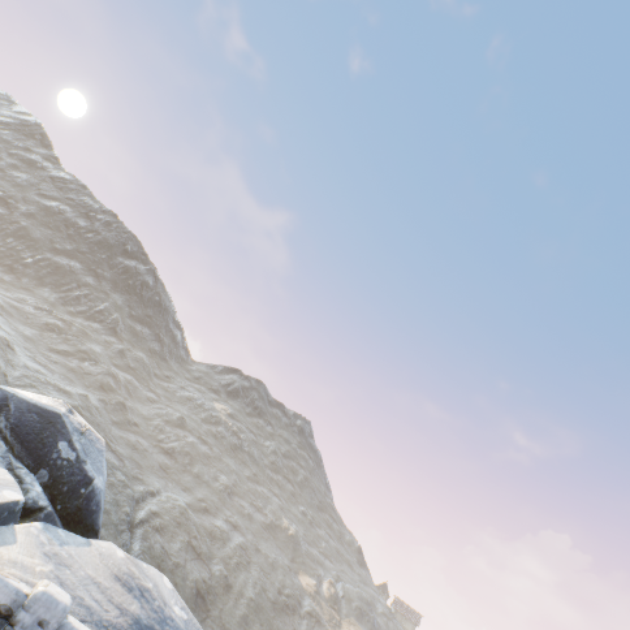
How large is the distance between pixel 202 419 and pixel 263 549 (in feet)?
96.6

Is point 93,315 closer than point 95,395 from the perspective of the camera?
No

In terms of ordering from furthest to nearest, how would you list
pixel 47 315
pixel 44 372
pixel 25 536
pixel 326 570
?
pixel 326 570 → pixel 47 315 → pixel 44 372 → pixel 25 536

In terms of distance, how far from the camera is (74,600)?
32.8 ft

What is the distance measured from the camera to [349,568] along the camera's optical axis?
76787 millimetres

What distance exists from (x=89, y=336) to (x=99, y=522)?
5579 cm

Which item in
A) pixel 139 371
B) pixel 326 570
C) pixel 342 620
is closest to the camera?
pixel 342 620

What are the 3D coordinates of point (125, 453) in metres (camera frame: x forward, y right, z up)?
(41.99, -19.77, -14.49)

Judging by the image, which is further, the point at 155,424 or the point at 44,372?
the point at 155,424

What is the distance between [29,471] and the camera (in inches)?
533

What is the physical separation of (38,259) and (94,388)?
33507 millimetres

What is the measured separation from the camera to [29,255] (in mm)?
68233

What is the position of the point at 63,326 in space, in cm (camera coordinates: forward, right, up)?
(5882, -3674, -174)

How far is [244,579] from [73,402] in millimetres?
23420

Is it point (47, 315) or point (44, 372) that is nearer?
point (44, 372)

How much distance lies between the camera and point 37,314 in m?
56.4

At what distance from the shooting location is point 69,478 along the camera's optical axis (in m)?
15.1

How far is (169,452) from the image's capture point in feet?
173

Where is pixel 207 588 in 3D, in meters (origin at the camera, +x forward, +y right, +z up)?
(32.89, -8.82, -22.36)

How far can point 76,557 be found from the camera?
11.5 meters

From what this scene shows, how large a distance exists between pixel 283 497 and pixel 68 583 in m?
72.0

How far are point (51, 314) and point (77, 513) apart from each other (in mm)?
54373

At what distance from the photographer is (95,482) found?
15.4m
